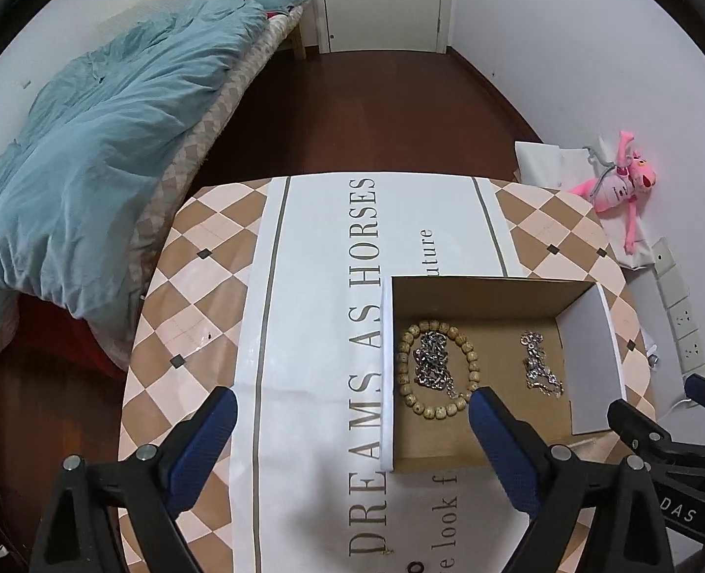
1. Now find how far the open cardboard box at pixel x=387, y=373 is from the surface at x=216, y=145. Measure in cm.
The distance from the surface at x=216, y=145 to the open cardboard box at pixel x=387, y=373 is 134.9cm.
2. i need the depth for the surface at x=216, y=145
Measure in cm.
The surface at x=216, y=145 appears at a camera distance of 114.5cm.
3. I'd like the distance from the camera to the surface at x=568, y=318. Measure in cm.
From the viewpoint of this photo, the surface at x=568, y=318 is 21.9cm away.
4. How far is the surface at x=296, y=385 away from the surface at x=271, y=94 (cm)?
As the crow flies, the surface at x=296, y=385 to the surface at x=271, y=94 is 166.4cm.
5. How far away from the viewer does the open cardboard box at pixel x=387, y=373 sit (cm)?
The estimated depth of the open cardboard box at pixel x=387, y=373 from the camera is 16.2cm.
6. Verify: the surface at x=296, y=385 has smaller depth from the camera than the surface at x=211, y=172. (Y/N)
Y.
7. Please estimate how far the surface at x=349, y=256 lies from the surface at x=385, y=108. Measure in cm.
Going straight from the surface at x=349, y=256 to the surface at x=385, y=108 covers 124.4cm.
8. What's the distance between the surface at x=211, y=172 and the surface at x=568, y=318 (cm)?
The distance separating the surface at x=211, y=172 and the surface at x=568, y=318 is roughly 122.1cm.
